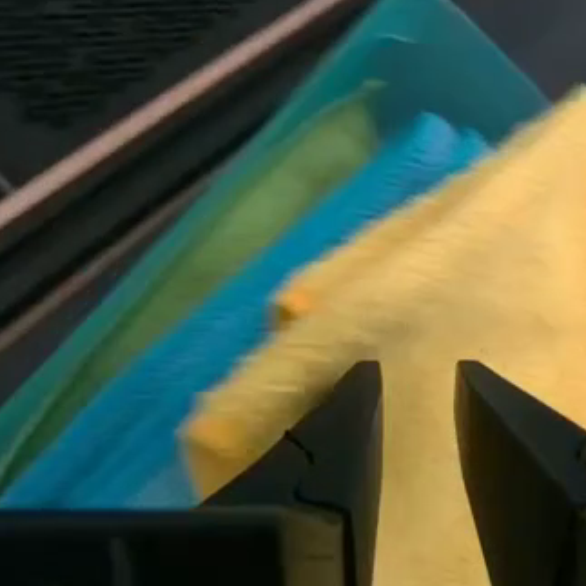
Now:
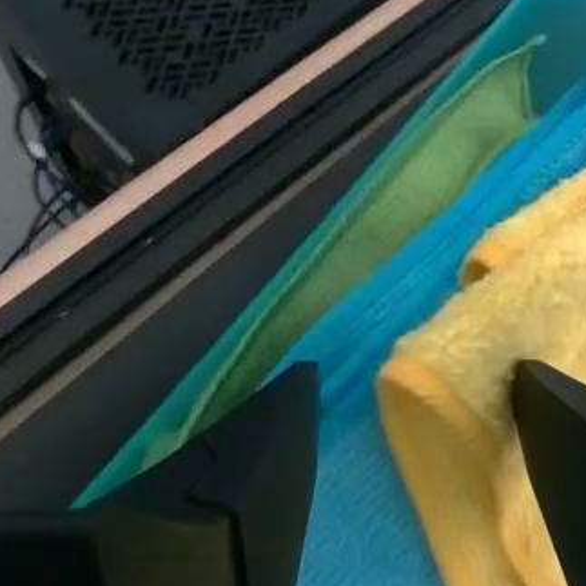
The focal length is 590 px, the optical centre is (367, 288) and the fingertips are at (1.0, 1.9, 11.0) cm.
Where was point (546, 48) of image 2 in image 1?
[388, 90]
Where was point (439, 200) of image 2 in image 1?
[267, 239]
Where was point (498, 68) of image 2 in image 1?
[336, 110]
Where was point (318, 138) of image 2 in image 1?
[165, 176]
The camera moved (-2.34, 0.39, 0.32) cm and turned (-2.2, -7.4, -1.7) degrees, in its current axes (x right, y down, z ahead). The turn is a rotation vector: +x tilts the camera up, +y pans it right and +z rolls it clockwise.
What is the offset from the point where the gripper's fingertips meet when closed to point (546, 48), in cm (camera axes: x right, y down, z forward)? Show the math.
Same point in image 1: (388, 90)
Lens distortion: small
Corrected for the turn = (388, 90) rotated by (2.2, 7.4, 1.7) degrees = (472, 63)
Disparity in x = 472 - 546 = -74 px
Pixels from centre = 472 - 367 = 105 px
Depth = (focal length * move right - pixels from centre * move ahead) / disparity = (590 * (-2.34) - 105 * 0.32) / (-74) = (-1380.6 - 33.6) / (-74) = -1414.2 / (-74) = 19.1 cm
Right of the camera ~ 5.9 cm
Down from the camera ~ -7.9 cm
From the fingertips = (right, down, depth) - fingertips = (5.9, -7.9, 19.1) - (1.0, 1.9, 11.0) = (4.9, -9.8, 8.1) cm
Between the fingers? no
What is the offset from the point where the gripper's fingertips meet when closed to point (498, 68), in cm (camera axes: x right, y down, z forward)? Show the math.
Same point in image 1: (336, 110)
Lens distortion: small
Corrected for the turn = (336, 110) rotated by (2.2, 7.4, 1.7) degrees = (418, 85)
Disparity in x = 418 - 498 = -80 px
Pixels from centre = 418 - 367 = 51 px
Depth = (focal length * move right - pixels from centre * move ahead) / disparity = (590 * (-2.34) - 51 * 0.32) / (-80) = (-1380.6 - 16.32) / (-80) = -1396.92 / (-80) = 17.5 cm
Right of the camera = (x - centre x) * depth / focal length = (498 - 367) * 17.5 / 590 = 3.9 cm
Down from the camera = (y - centre y) * depth / focal length = (68 - 288) * 17.5 / 590 = -6.5 cm
From the fingertips = (right, down, depth) - fingertips = (3.9, -6.5, 17.5) - (1.0, 1.9, 11.0) = (2.9, -8.4, 6.5) cm
Between the fingers? no
